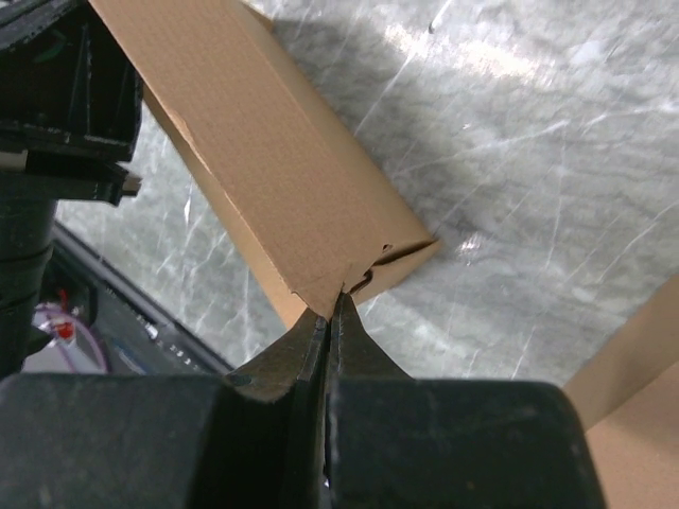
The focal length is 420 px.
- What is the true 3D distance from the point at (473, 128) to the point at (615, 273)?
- Roughly 9.6 centimetres
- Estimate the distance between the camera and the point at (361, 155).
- Roughly 23.1 centimetres
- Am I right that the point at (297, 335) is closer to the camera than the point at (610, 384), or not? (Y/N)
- Y
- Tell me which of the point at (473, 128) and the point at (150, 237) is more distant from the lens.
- The point at (150, 237)
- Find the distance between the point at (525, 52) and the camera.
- Roughly 19.1 centimetres
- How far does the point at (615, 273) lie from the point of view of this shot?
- Roughly 18.9 centimetres
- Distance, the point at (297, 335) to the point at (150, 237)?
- Roughly 35.4 centimetres
